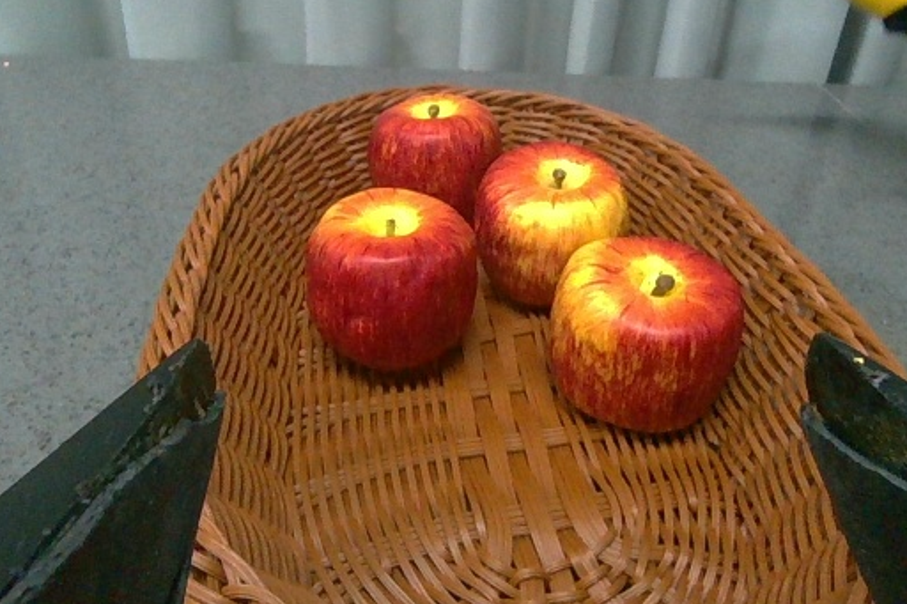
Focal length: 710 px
The apples right of the gripper? (yes/no)

no

Compute the depth of the apples in camera coordinates. A rough figure will do. Spell it out.

twenty-six centimetres

